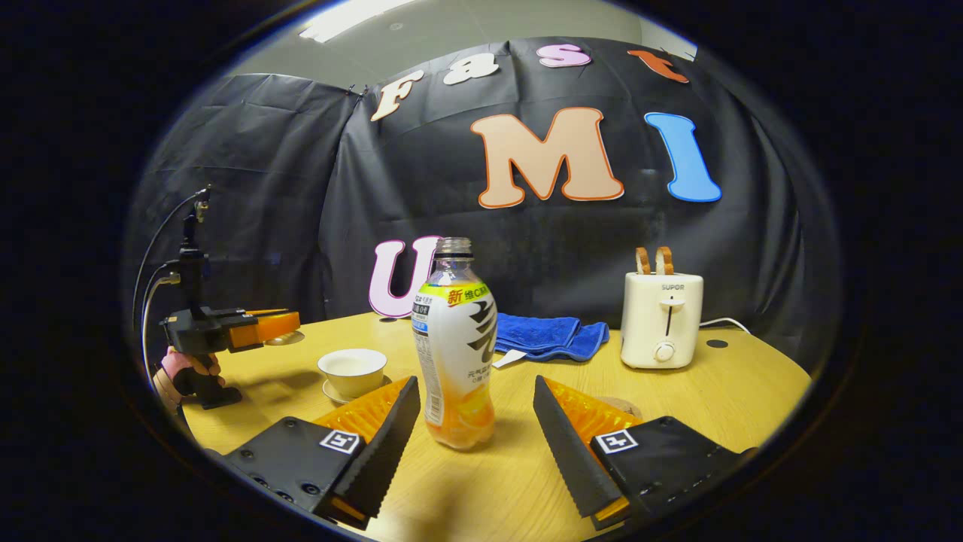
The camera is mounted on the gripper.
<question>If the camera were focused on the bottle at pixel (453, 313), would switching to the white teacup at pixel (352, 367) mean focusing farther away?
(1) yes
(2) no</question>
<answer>1</answer>
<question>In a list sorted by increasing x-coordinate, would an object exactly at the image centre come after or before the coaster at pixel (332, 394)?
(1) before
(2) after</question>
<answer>2</answer>
